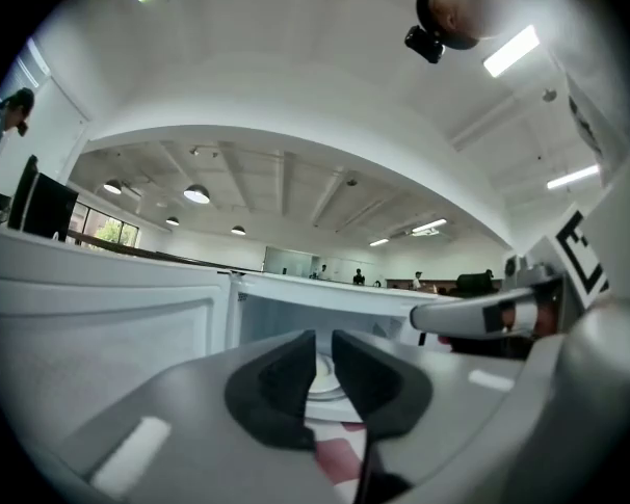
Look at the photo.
Point to the white dish. Don't guess: give none if it isn't shown. Answer: 324,380
